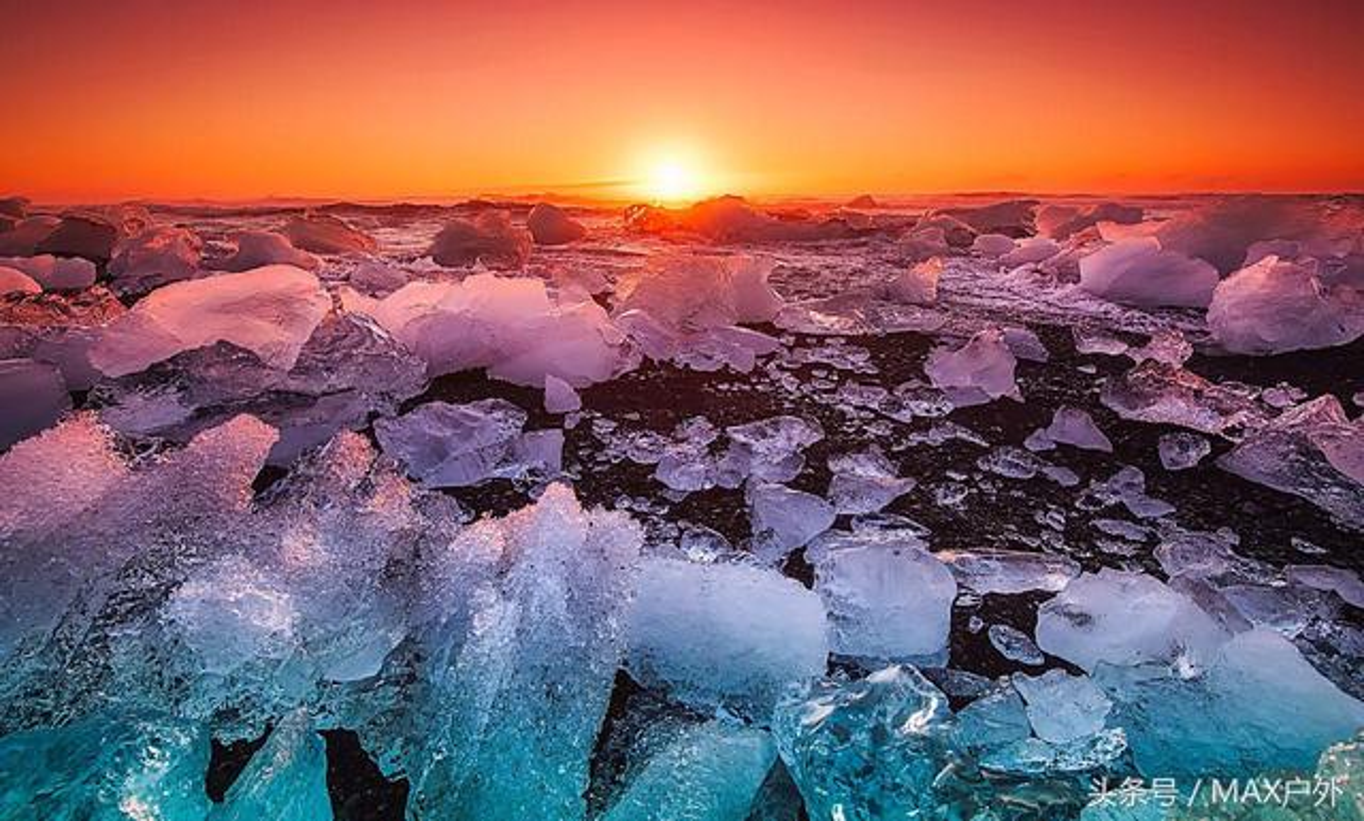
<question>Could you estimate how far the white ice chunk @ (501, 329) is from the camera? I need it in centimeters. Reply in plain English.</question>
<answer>In camera coordinates, the white ice chunk @ (501, 329) has a depth of 251 centimeters.</answer>
